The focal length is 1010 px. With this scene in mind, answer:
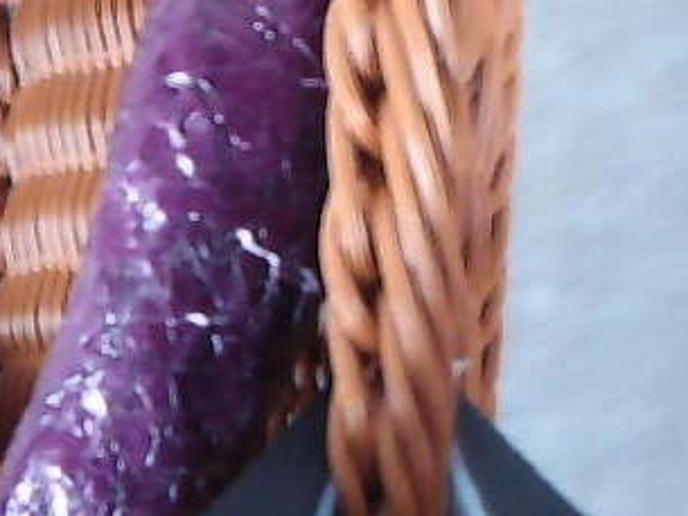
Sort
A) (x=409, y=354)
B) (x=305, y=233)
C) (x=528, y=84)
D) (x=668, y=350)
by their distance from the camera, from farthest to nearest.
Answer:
1. (x=528, y=84)
2. (x=668, y=350)
3. (x=305, y=233)
4. (x=409, y=354)

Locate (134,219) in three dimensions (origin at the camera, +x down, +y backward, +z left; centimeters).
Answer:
(-0.5, -14.2, 2.9)

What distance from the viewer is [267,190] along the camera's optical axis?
0.140 meters

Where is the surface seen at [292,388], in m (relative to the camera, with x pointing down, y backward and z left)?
(0.018, -0.144, 0.007)

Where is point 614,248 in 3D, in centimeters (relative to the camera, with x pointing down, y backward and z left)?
(-0.3, -29.3, -7.9)

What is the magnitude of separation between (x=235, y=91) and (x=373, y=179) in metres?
0.039

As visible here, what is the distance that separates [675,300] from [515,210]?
5.5 centimetres

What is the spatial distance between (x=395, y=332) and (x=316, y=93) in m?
0.048

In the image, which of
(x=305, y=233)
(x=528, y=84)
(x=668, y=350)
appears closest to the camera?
(x=305, y=233)

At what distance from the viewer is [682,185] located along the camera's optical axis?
285 mm

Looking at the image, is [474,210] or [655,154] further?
[655,154]

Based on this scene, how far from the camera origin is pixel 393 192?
109mm

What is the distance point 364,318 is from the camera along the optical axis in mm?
109

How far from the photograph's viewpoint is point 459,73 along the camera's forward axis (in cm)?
11.0

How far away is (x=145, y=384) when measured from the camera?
13.7 centimetres

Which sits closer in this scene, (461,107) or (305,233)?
(461,107)

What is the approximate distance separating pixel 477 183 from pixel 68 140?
0.509ft

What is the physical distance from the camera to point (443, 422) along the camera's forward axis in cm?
10.9

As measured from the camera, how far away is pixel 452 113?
109mm

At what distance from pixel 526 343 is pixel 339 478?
0.672 ft

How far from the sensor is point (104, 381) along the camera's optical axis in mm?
139

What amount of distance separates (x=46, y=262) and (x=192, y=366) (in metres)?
0.125
